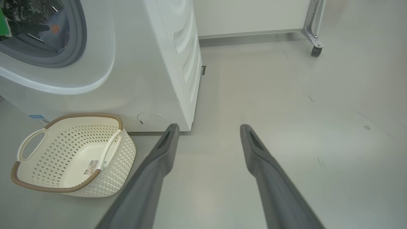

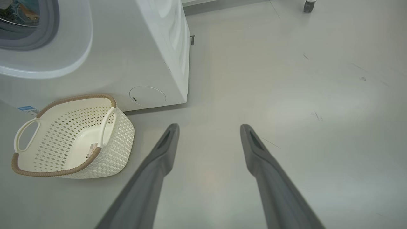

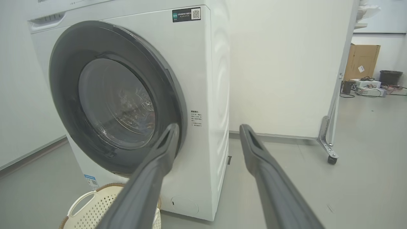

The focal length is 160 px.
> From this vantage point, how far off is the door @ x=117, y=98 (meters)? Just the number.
0.493
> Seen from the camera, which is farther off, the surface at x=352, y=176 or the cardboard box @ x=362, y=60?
cardboard box @ x=362, y=60
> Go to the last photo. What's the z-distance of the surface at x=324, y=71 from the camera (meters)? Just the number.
0.767
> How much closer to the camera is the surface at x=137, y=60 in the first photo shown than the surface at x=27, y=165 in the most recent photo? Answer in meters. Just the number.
0.636
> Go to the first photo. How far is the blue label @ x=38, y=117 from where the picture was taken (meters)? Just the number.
0.512
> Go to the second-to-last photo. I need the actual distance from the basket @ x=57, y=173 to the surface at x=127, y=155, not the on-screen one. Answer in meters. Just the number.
0.156
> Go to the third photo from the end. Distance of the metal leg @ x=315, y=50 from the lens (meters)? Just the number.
0.734
